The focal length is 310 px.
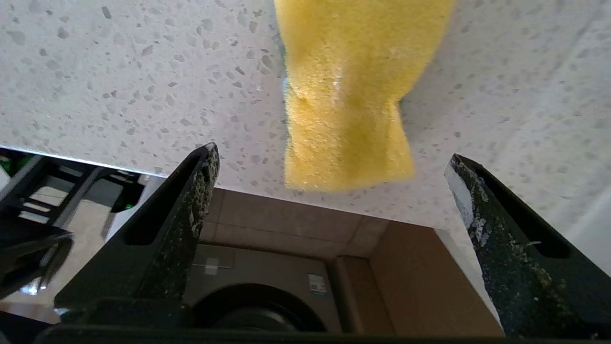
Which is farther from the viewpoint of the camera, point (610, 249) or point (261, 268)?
point (261, 268)

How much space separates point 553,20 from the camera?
128 millimetres

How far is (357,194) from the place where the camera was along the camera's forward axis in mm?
164

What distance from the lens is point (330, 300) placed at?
4.096 ft

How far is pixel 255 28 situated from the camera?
0.116 meters

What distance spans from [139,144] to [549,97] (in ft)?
0.614

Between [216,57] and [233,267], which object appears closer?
[216,57]

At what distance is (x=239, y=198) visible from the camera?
1.087 meters

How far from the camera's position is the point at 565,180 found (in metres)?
0.127

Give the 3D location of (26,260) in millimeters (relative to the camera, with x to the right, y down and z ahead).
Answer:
(-523, 168, 572)

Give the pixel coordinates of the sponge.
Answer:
[348, 90]

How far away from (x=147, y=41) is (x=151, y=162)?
0.052 meters

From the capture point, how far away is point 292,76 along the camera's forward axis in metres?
0.120

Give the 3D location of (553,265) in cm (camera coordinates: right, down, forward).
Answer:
(6.0, 2.3, 7.3)

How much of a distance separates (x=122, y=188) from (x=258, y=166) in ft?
2.786

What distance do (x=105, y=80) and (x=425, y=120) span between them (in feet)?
0.448

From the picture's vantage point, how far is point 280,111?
13.4cm

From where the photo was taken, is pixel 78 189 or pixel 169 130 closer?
pixel 169 130
